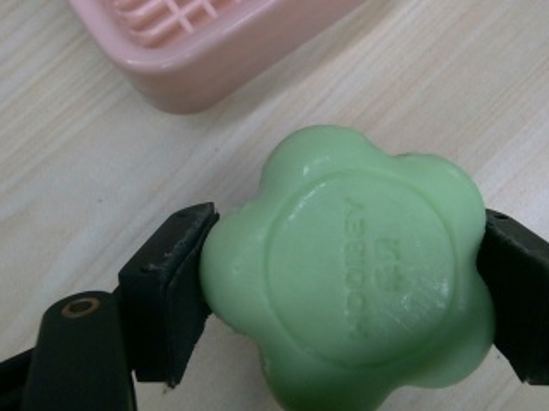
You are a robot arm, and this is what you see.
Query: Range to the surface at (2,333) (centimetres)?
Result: 14.3 centimetres
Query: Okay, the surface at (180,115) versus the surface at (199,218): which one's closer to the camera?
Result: the surface at (199,218)
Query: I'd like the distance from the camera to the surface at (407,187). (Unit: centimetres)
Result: 7.3 centimetres
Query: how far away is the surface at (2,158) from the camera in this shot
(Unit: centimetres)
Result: 14.8 centimetres
